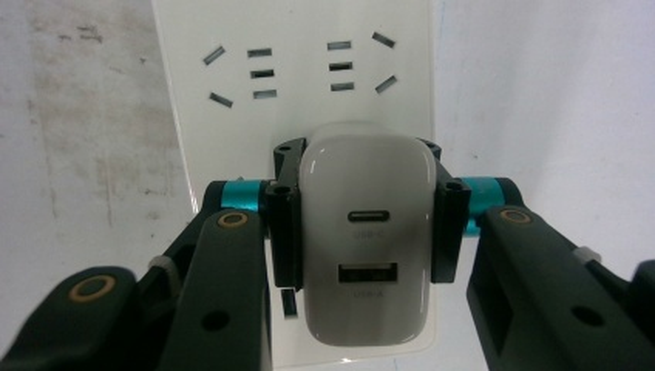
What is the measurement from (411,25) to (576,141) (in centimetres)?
9.8

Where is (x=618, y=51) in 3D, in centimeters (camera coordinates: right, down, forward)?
(12.1, -5.5, 13.8)

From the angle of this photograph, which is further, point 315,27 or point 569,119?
point 569,119

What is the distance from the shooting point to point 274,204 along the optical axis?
0.273ft

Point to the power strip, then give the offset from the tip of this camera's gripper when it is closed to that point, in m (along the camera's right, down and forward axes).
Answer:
(232, 139), offset (-0.040, -0.021, -0.001)

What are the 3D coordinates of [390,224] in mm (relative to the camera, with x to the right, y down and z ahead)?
(16, 10, 87)

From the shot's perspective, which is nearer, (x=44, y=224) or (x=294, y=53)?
(x=294, y=53)

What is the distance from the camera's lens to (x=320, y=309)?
0.302 feet

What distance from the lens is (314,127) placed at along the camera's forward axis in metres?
0.111

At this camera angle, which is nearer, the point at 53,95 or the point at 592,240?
the point at 53,95

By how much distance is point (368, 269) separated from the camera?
89 mm

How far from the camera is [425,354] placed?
0.548 feet

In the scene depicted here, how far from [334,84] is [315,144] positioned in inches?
1.31

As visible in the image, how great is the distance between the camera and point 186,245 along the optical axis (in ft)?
0.255

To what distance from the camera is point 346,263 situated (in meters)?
0.089

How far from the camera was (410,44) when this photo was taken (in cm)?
10.6

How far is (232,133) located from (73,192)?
8.5 cm

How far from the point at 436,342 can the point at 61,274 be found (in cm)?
17.9

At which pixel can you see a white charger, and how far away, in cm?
(365, 255), 8.8 cm
